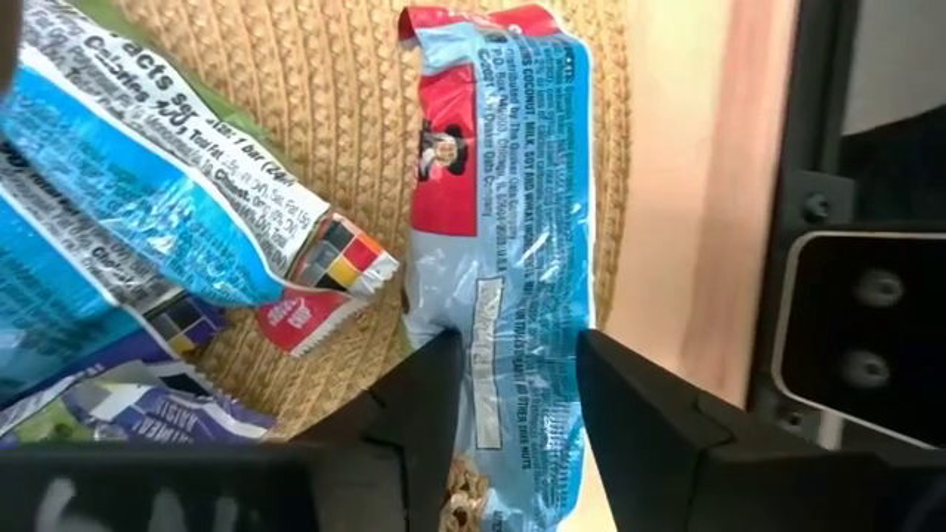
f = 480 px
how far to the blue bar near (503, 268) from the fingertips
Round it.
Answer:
~3 cm
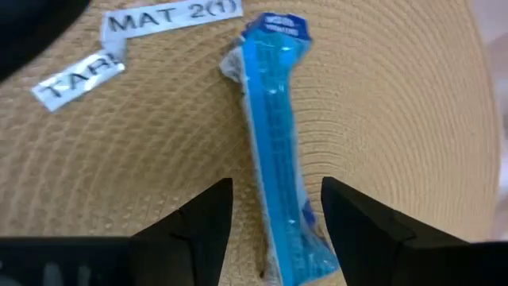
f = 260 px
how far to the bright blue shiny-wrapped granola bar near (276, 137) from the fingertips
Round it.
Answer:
~3 cm
